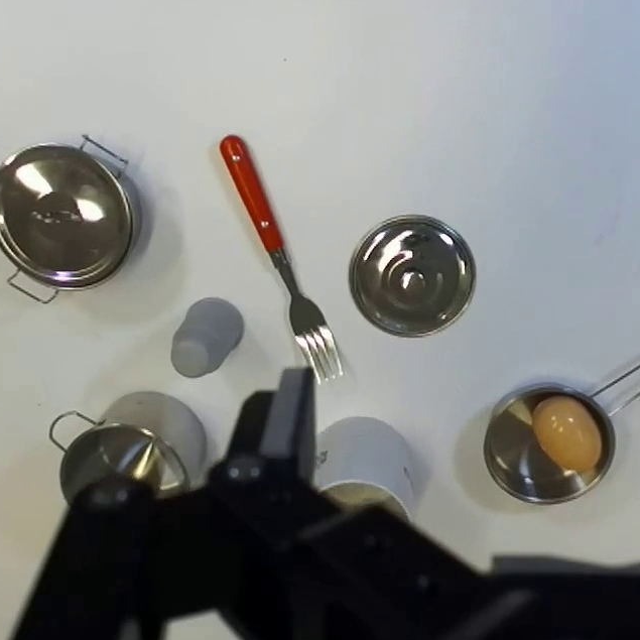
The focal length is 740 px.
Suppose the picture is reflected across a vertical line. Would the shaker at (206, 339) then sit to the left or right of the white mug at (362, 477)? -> Right
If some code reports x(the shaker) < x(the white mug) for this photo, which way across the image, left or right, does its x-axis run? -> Right
